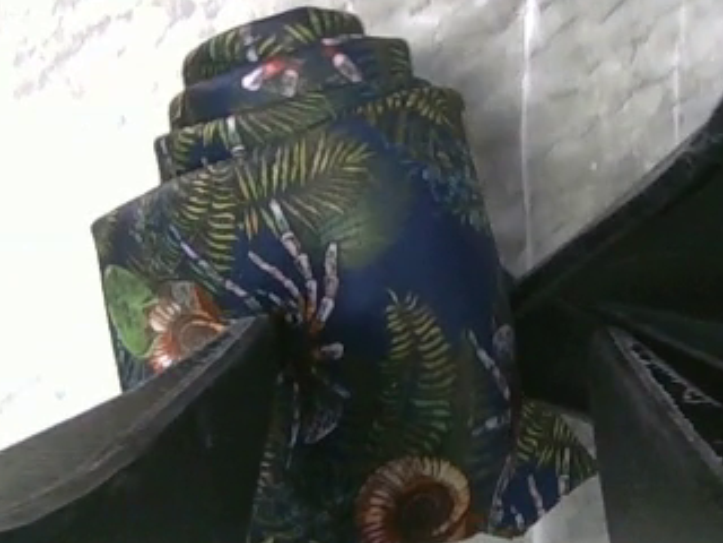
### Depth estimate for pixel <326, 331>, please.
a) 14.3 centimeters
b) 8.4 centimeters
a) 14.3 centimeters

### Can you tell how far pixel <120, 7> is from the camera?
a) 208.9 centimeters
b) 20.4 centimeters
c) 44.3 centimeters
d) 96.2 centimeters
b) 20.4 centimeters

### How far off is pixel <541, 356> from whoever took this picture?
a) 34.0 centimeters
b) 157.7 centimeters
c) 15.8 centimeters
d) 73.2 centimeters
c) 15.8 centimeters

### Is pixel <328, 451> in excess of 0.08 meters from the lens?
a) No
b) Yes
b) Yes

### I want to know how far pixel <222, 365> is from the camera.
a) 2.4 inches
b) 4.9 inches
b) 4.9 inches

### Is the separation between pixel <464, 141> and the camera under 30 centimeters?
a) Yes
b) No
a) Yes

